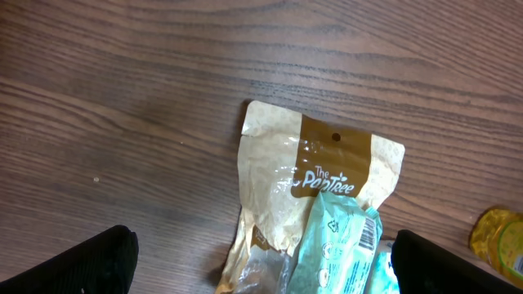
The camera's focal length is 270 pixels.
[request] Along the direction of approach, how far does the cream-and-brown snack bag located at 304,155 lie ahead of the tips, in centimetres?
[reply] 10.7 cm
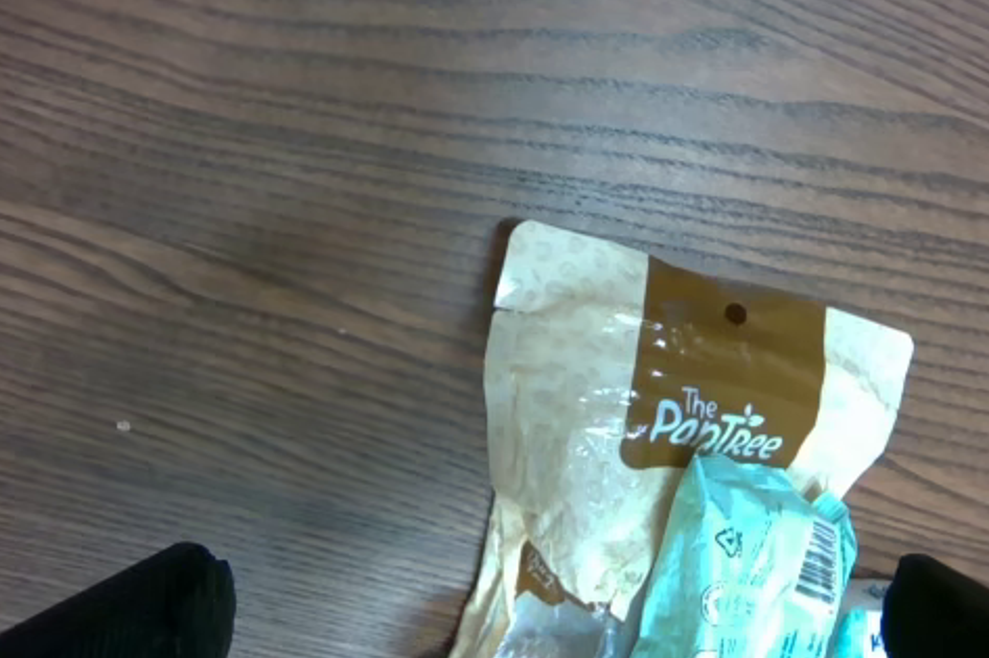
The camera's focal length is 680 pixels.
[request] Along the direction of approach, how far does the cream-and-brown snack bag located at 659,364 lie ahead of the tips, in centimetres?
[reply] 10.7 cm
